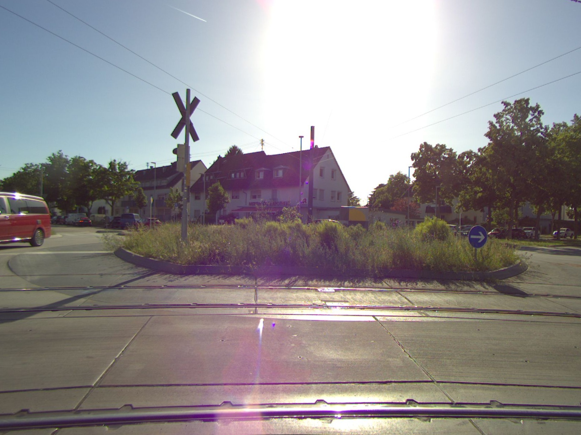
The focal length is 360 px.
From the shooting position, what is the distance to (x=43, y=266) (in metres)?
8.29

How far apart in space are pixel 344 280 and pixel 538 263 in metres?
7.20

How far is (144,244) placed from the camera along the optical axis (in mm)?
10227

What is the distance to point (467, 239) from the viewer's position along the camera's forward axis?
954 cm

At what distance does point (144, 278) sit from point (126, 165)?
59.4 metres

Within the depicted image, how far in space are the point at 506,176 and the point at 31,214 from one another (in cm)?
3651

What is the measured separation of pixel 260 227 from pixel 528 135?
3278cm

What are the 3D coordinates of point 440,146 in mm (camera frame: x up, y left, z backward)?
(8269, -18186, -43097)

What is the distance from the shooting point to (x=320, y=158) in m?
45.7

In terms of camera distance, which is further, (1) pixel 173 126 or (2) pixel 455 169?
(2) pixel 455 169

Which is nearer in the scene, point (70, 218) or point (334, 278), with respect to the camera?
point (334, 278)

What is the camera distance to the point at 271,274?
27.0ft

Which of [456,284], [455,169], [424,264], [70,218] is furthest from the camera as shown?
[70,218]

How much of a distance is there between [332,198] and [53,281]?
139ft

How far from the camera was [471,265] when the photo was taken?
9.21 m

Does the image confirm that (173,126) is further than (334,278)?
Yes

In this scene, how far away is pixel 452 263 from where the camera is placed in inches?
346

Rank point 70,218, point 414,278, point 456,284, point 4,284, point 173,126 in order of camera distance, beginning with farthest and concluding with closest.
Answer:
point 70,218, point 173,126, point 414,278, point 456,284, point 4,284

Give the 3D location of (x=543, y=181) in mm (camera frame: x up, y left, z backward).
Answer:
(3248, -23652, -33246)

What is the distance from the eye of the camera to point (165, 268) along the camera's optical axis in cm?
848

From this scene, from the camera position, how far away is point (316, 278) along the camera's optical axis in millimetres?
7846

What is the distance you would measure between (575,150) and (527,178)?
815 centimetres

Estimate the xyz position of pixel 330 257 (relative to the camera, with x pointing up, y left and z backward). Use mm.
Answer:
(-981, -1011, -9036)
